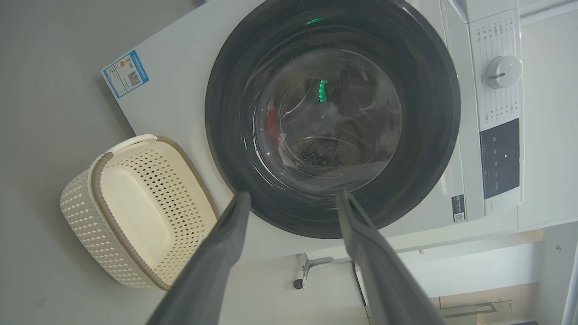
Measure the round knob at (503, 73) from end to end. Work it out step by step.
Actual size ≈ 5.0 cm
Opposite edges: (503, 56), (503, 87)
Size in pixels = 87 - 56 = 31 px
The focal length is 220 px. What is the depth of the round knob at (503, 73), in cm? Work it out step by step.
Depth = focal length × actual size / size in pixels = 220 × 5.0 / 31 = 35.5 cm
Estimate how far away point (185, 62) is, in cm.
44.7
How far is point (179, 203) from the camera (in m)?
0.547
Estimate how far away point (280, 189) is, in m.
0.504
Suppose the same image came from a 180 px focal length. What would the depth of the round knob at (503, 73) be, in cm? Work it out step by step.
Depth = focal length × actual size / size in pixels = 180 × 5.0 / 31 = 29.0 cm
